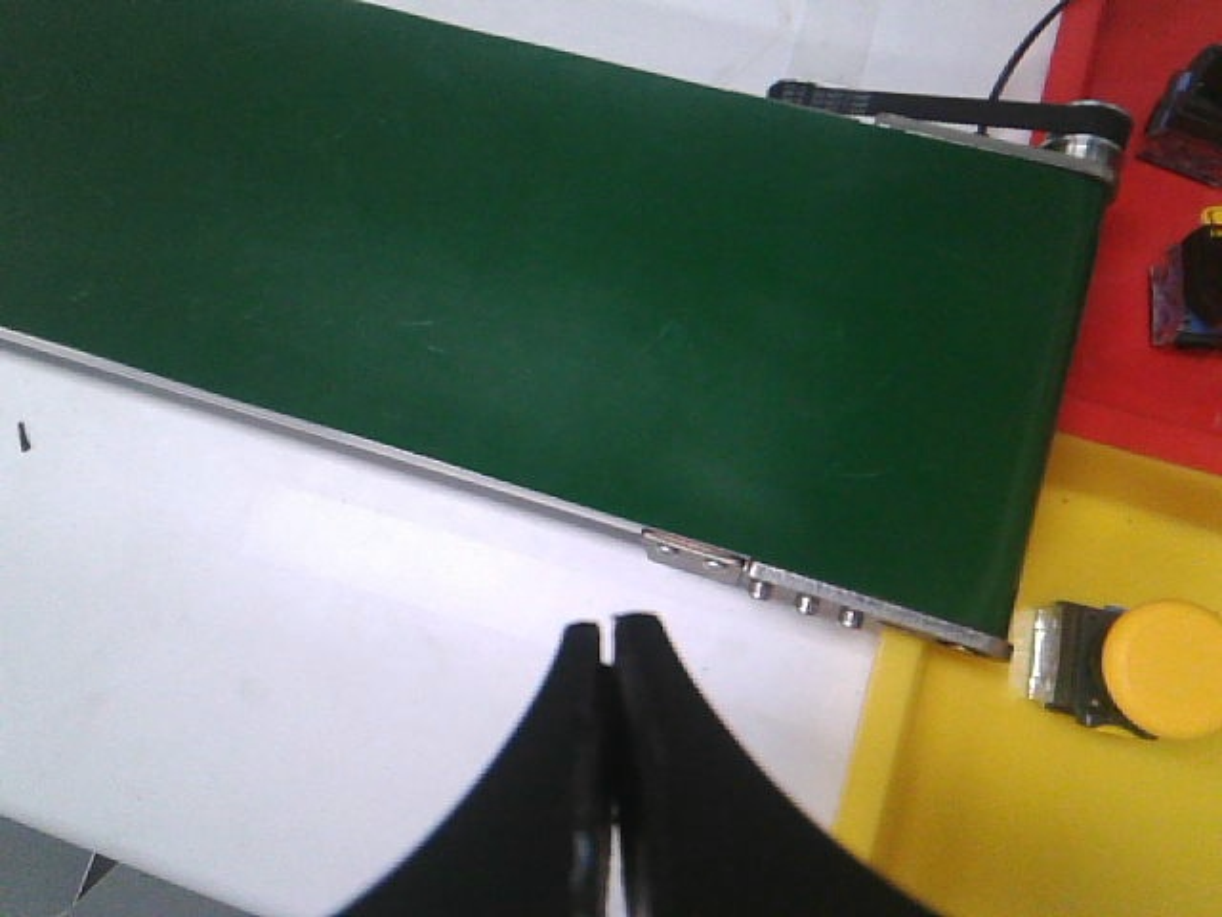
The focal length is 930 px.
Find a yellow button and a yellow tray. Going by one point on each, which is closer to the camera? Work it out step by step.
Yellow button: at (1165, 644), depth ≈ 25.6 cm
Yellow tray: at (990, 803), depth ≈ 31.8 cm
Compare the depths: 25.6 < 31.8
Closer to the camera: yellow button
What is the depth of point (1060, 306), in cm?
28.2
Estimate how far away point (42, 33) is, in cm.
34.2
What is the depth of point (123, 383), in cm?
38.6
